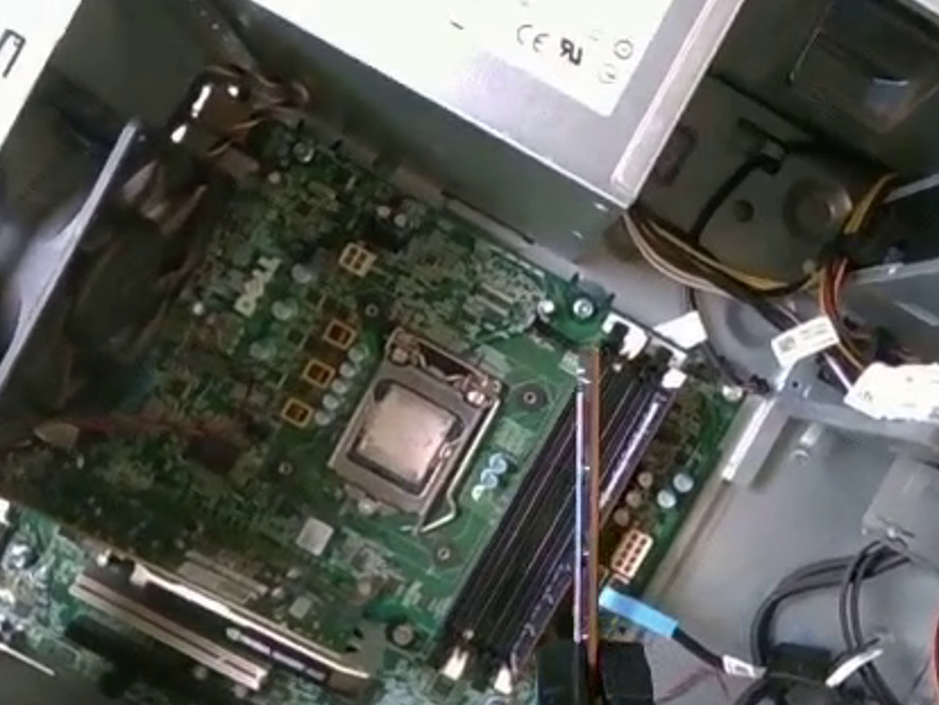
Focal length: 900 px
Is the processor socket more than 0.023 m wide? Reply YES or NO. -> YES.
Keeping the camera still, which direction would the motherboard at (318, 506) have to move to be centred left-to-right in the image? Answer left or right. -> right
